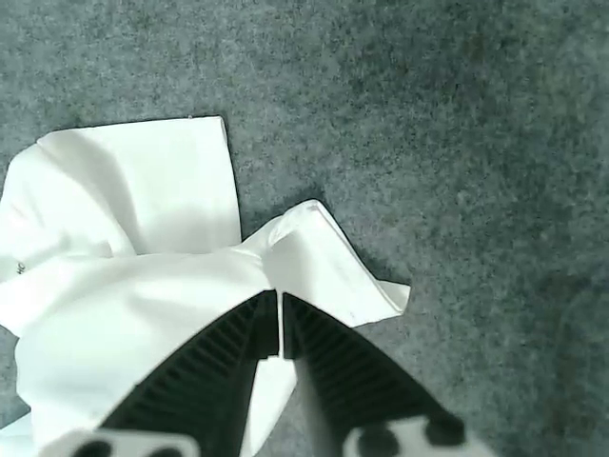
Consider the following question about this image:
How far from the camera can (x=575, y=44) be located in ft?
0.666

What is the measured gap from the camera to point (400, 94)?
8.42 inches

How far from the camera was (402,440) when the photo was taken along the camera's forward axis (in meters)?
0.073

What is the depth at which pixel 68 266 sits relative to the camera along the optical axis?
0.213 metres

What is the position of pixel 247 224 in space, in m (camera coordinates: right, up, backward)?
(-0.030, 0.003, -0.232)

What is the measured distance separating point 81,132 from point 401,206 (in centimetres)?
17.2

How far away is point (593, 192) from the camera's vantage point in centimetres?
21.6

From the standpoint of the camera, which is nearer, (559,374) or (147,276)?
(147,276)

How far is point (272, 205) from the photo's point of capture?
0.752 feet

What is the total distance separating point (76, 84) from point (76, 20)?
0.031 meters

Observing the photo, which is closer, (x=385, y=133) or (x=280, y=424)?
(x=385, y=133)

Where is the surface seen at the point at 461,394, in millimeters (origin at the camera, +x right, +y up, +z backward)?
(89, -93, -242)

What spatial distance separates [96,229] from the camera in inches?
8.60

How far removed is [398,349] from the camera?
24.0cm

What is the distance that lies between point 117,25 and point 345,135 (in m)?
0.128

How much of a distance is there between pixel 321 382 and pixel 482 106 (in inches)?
6.79

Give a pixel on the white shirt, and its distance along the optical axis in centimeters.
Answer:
[124, 286], 19.2 centimeters
